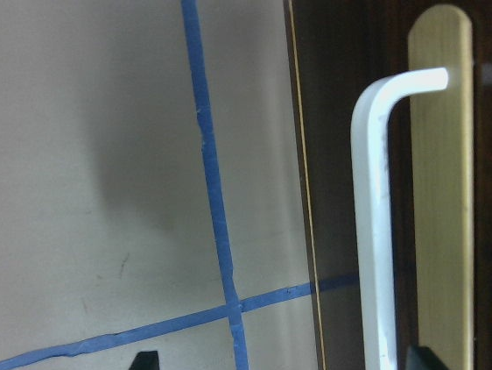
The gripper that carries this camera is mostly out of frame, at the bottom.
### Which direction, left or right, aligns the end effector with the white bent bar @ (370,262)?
right

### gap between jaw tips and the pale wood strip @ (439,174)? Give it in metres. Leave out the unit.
0.093

